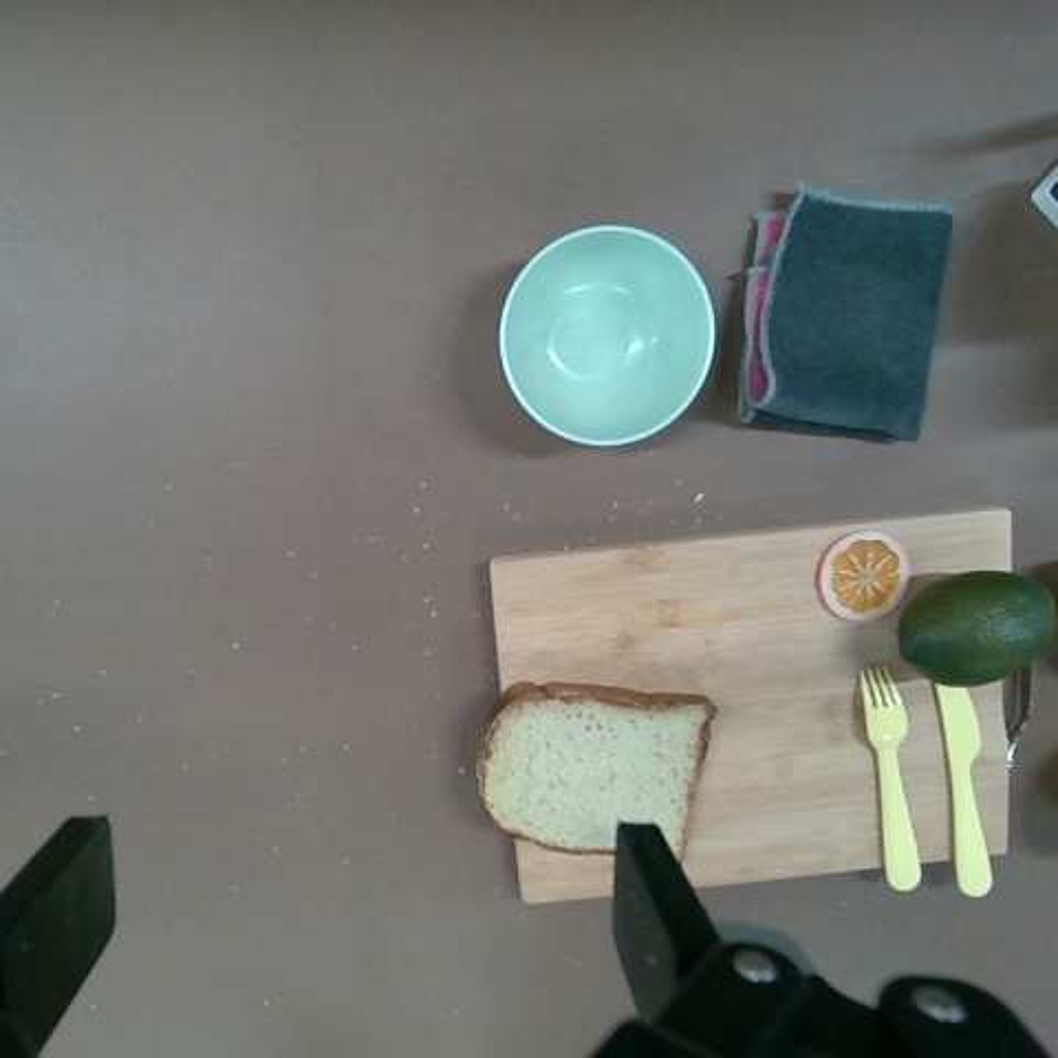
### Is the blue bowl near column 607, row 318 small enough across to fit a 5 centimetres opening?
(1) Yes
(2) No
2

